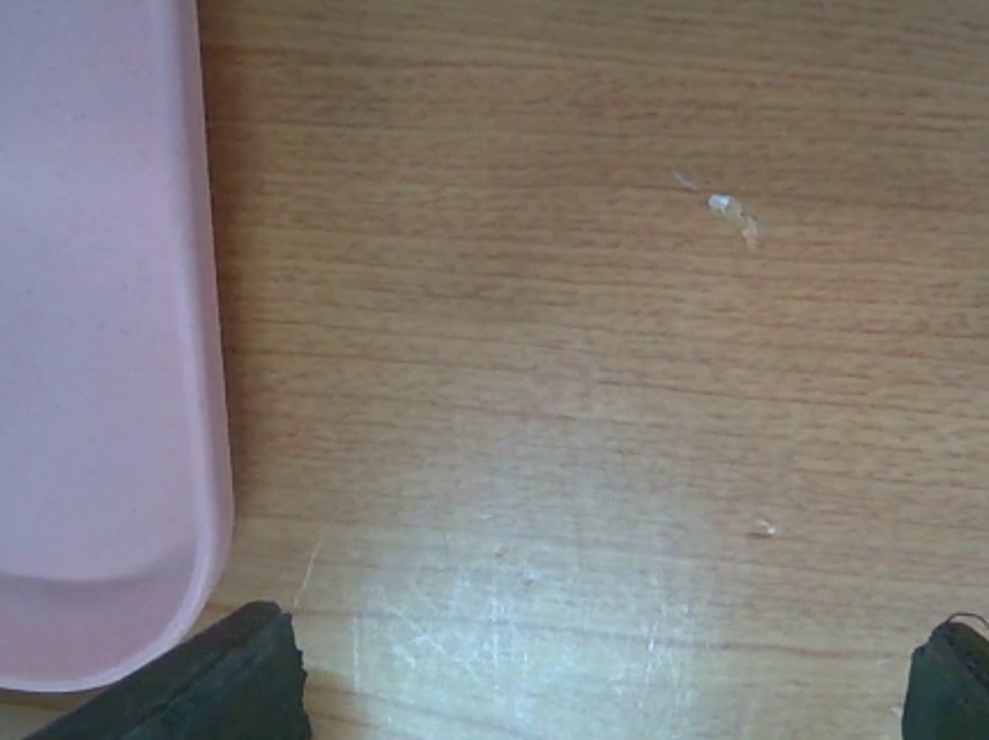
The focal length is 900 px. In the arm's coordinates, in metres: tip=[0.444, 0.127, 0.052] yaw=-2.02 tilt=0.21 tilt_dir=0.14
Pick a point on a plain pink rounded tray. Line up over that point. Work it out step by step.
Plain pink rounded tray: pixel (51, 497)
Going straight down, the gripper lands at: (644, 506)
Offset right in the picture ≈ -0.094 m
Offset up in the picture ≈ -0.004 m
Picture right, in the arm's axes = (cos(yaw), sin(yaw)) = (cos(-2.02), sin(-2.02)) = (-0.434, -0.901)
Picture up, in the arm's axes = (-sin(yaw), cos(yaw)) = (0.901, -0.434)
Move = offset right × picture right + offset up × picture up = -0.094 × (-0.434, -0.901) + (-0.004) × (0.901, -0.434) = (0.037, 0.086) m
New position = tip + move = (0.444, 0.127) + (0.037, 0.086) = (0.481, 0.213) m
Length of the move = √(0.037² + 0.086²) = 0.094 m
Lined up before the move (within 0.02 m)? 0.094 ≥ 0.02, so no
